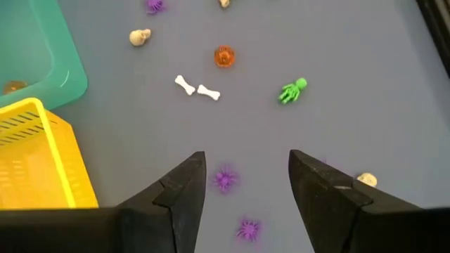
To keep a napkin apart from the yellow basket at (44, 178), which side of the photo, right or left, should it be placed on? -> Right
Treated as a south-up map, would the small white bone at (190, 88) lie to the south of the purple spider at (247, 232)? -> Yes
